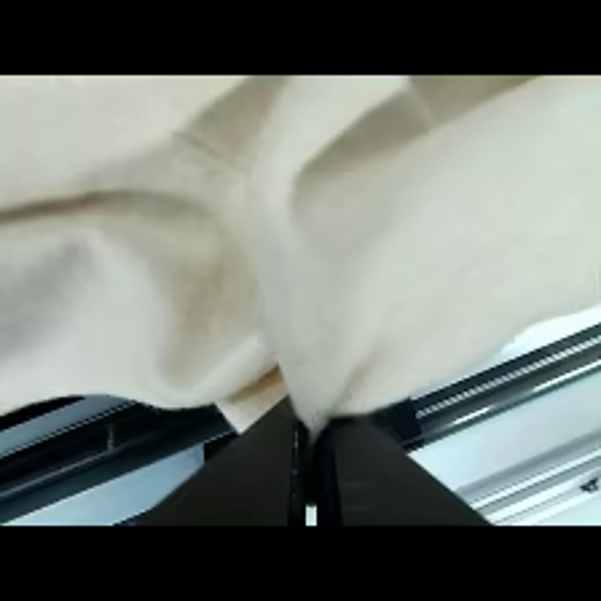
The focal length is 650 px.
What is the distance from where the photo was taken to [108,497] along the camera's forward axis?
0.968 ft

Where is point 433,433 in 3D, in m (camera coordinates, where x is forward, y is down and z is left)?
(0.325, 0.062, -0.073)

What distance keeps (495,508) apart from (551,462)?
0.040 m

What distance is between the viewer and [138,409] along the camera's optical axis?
0.277 m

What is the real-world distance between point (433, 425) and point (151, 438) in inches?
5.48

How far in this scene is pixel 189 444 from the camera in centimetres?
28.9

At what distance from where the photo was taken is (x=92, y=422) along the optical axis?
0.907 ft

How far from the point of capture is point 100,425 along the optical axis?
0.913ft

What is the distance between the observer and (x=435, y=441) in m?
0.327

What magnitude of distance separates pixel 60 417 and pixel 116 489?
0.046 metres

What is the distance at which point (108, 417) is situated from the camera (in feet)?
0.909

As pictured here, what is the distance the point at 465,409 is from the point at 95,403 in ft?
0.589

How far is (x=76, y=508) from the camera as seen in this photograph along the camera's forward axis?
0.294m

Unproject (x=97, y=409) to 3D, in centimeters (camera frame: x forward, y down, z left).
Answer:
(27.4, 4.2, 8.1)

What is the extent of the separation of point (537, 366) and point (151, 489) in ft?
0.652

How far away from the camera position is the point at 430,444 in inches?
12.86

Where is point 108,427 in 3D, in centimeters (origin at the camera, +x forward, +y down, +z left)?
(27.9, 5.1, 7.8)

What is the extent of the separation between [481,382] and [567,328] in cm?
4.9
